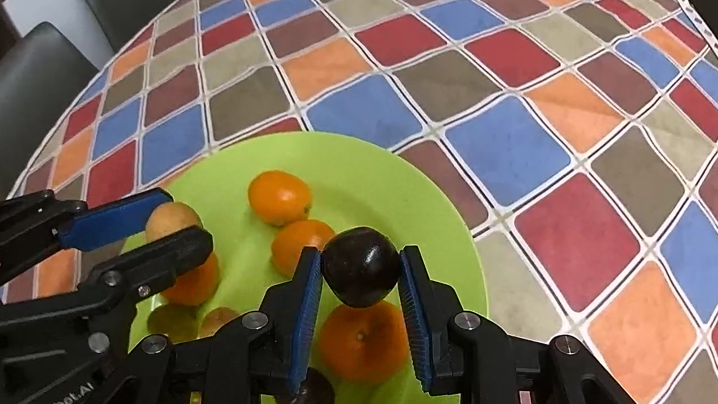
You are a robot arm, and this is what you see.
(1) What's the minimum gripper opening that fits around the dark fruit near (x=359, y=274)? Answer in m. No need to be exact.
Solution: 0.03 meters
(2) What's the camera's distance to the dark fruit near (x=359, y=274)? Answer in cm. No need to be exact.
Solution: 11 centimeters
